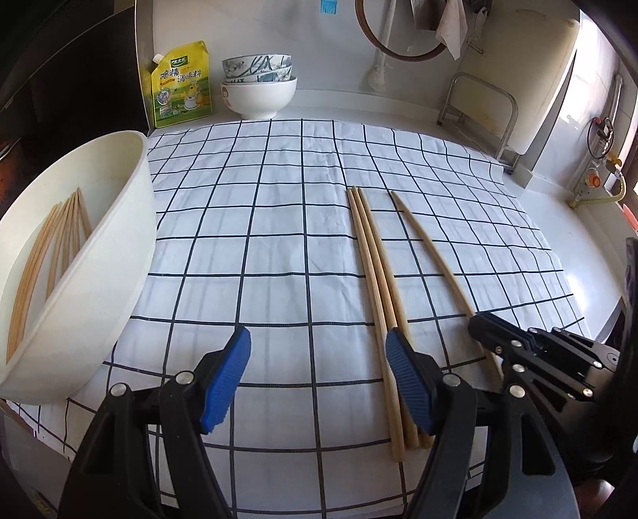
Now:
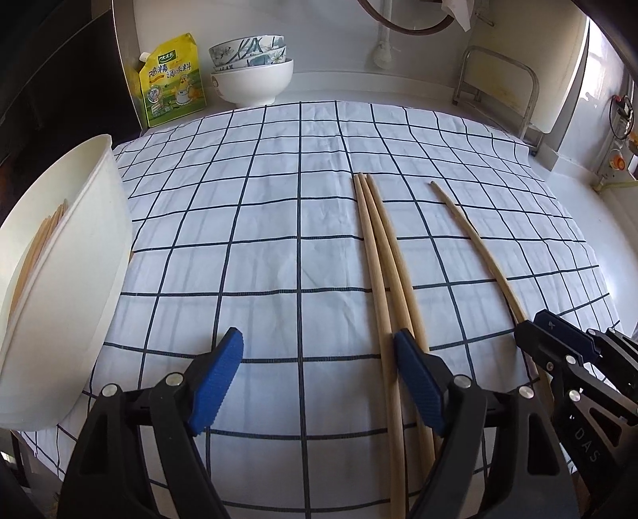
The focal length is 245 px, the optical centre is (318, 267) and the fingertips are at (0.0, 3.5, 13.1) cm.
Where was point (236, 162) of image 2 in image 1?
[247, 169]
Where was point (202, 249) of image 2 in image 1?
[223, 240]
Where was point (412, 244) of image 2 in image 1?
[394, 245]
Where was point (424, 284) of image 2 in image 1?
[402, 274]
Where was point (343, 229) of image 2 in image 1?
[340, 230]
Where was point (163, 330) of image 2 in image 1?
[190, 305]
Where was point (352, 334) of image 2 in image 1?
[349, 307]
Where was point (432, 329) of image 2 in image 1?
[409, 307]
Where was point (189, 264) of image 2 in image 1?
[212, 251]
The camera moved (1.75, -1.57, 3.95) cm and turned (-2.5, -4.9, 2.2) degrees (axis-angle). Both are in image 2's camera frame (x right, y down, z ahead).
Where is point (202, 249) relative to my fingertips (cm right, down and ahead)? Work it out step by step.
In image 1: (223, 240)
Lens distortion: too large to triangulate
Depth ≈ 15.4 cm
Right of the camera ≈ -8.0 cm
Down from the camera ≈ -1.2 cm
Offset = (right, down, depth) − fingertips = (-8.0, -1.2, 15.4) − (0.0, 3.5, 13.1) = (-8.0, -4.7, 2.3) cm
Between the fingers? no
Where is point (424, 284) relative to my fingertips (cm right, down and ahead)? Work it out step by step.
In image 1: (402, 274)
Lens distortion: small
With the camera's turn undone = (402, 274) rotated by (2.5, 4.9, -2.2) degrees = (426, 260)
Parallax in y = 260 − 284 = -24 px
Pixels from centre = 260 − 267 = -7 px
Depth = (focal length × move down − pixels from centre × move ahead) ÷ parallax = (245 × (-1.57) − (-7) × 3.95) ÷ (-24) = (-384.65 − (-27.65)) ÷ (-24) = -357 ÷ (-24) = 14.9 cm
Right of the camera ≈ 6.9 cm
Down from the camera ≈ 1.1 cm
Offset = (right, down, depth) − fingertips = (6.9, 1.1, 14.9) − (0.0, 3.5, 13.1) = (6.9, -2.4, 1.8) cm
Between the fingers? no
